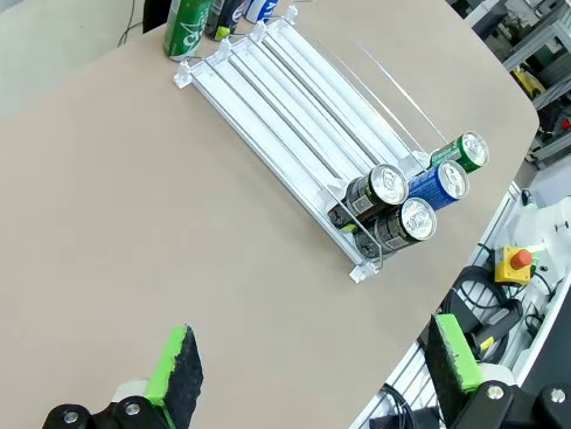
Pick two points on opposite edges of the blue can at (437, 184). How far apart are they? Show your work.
True size ~ 4.9 cm
Edges: (429, 170), (448, 204)
Size in the image = sqrt((448 - 429)**2 + (204 - 170)**2) = 39 px
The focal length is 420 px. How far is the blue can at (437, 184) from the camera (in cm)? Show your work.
Distance from the camera = focal length * true size / size in the image = 420 * 4.9 / 39 = 52.8 cm
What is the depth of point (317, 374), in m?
0.508
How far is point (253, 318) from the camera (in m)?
0.502
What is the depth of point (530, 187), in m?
2.150
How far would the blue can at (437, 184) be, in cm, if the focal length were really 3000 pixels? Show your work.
Distance from the camera = focal length * true size / size in the image = 3000 * 4.9 / 39 = 376.9 cm
